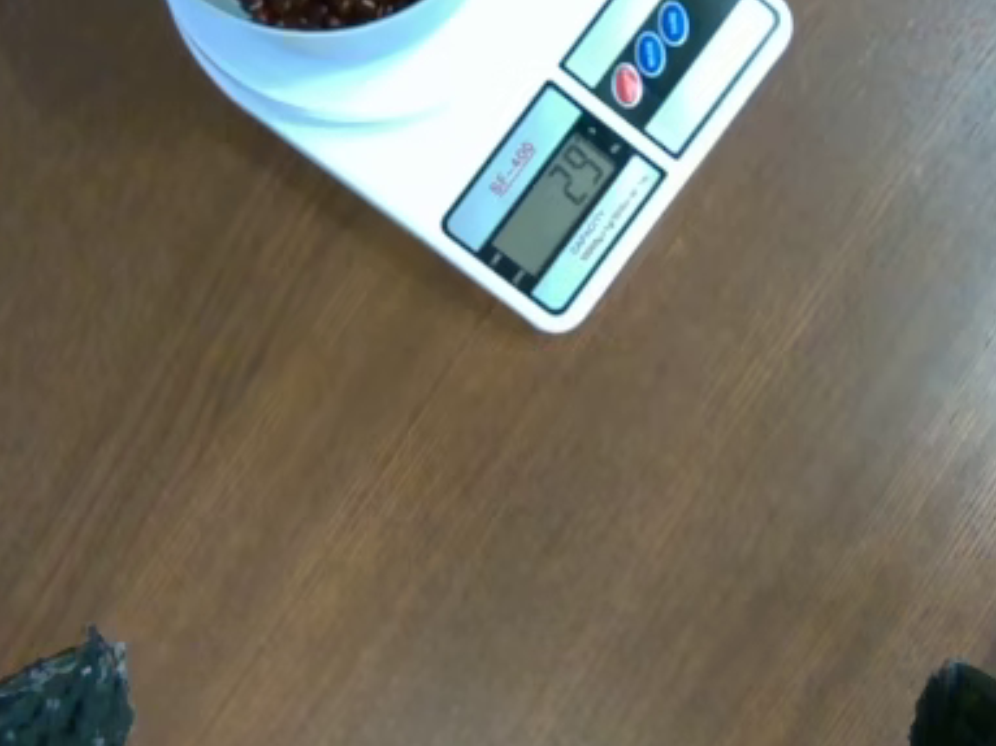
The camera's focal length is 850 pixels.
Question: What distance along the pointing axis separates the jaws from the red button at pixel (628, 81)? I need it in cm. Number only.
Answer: 26.0

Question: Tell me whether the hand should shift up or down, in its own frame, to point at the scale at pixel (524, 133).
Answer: up

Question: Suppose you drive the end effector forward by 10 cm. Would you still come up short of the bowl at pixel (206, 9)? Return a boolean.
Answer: True

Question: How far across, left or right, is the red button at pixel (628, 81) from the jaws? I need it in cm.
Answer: right 3.4

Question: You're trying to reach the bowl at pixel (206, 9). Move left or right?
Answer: left

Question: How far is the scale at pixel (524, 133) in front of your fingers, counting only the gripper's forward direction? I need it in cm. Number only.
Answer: 24.9

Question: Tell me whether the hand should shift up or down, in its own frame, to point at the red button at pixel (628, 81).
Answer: up

